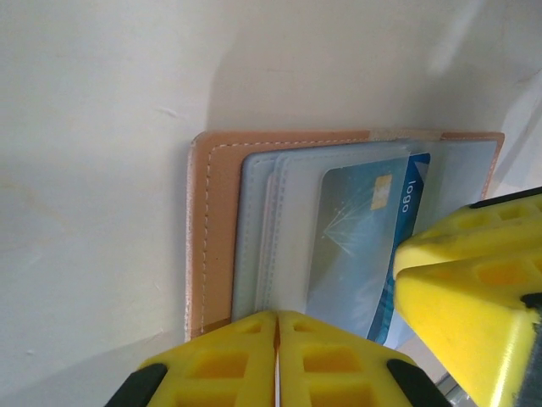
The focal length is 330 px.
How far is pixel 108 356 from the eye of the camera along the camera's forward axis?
0.076 meters

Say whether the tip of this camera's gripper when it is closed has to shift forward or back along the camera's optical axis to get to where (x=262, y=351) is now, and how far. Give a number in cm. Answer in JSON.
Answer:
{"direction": "back", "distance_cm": 2.6}

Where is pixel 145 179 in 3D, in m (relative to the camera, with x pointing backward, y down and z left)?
(-0.067, -0.005, 0.026)

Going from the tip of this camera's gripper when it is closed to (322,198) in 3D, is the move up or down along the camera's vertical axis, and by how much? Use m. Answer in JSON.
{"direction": "up", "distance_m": 0.036}

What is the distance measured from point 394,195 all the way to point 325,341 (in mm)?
58

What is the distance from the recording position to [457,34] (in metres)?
0.116

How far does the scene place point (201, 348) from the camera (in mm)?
70

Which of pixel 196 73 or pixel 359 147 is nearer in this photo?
pixel 196 73

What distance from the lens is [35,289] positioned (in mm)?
62

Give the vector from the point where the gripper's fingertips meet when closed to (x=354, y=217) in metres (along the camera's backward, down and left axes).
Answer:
(-0.006, -0.031, -0.023)

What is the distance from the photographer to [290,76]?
0.080 m

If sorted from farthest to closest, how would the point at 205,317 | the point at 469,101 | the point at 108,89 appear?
the point at 469,101 > the point at 205,317 > the point at 108,89

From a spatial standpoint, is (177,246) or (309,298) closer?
(177,246)

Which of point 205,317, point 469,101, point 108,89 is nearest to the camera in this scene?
point 108,89

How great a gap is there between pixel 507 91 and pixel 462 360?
133mm

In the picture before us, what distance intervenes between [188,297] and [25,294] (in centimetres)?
3.3

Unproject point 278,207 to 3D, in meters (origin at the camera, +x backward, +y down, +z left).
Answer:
(-0.081, 0.001, -0.002)

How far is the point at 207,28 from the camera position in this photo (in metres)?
0.065

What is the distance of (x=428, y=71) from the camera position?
0.113 m

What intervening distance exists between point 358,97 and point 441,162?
5.1cm

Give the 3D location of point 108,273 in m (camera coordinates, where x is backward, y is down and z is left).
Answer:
(-0.069, 0.015, 0.034)

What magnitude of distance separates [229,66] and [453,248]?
0.296ft

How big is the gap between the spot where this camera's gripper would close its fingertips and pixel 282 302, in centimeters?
0.7

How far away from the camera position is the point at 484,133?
0.154m

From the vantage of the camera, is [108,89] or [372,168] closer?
[108,89]

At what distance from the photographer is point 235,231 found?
0.262 ft
